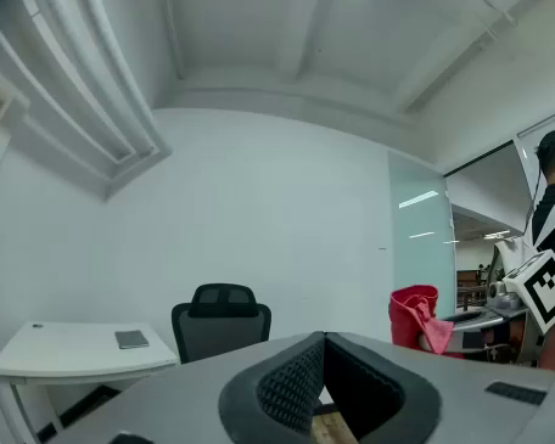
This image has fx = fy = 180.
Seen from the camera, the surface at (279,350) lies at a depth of 8 centimetres.
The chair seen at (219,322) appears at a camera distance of 89 centimetres.
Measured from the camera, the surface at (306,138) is 161 centimetres away.
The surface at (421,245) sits 138 centimetres from the camera.
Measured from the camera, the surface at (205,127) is 156 centimetres away.
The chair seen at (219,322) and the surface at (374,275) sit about 118 centimetres from each other.
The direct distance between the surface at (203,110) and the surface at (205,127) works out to 22 centimetres.
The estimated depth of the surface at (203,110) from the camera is 161 centimetres.
